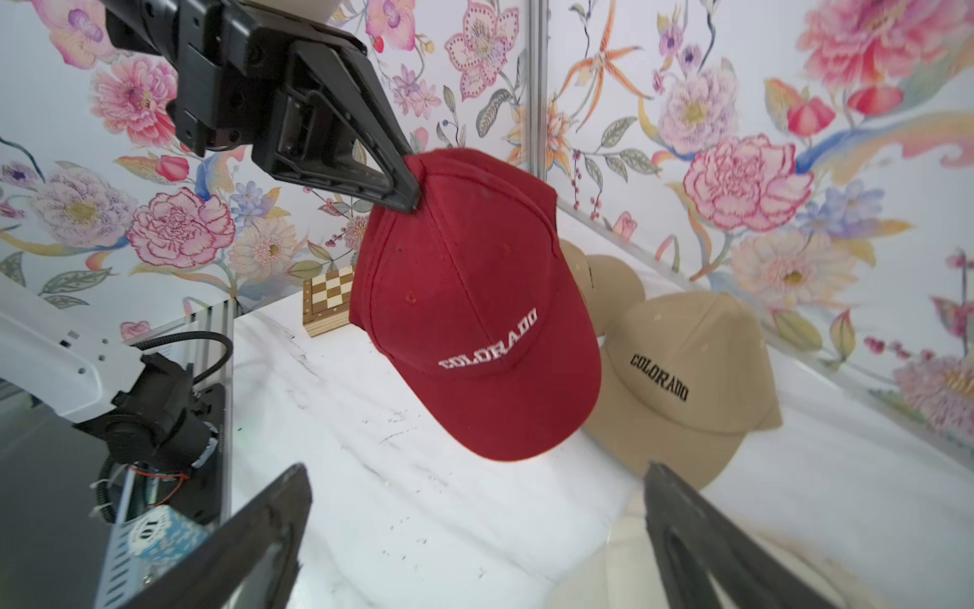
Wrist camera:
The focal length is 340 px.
If an outpainting tool extended the scene outward past the tan cap at (688, 381), away from the dark red cap at (468, 305), which border would grow, right or left? -> Right.
Going straight to the dark red cap at (468, 305) from the tan cap at (688, 381), does the wrist move toward the image's right or left side? -> Left.
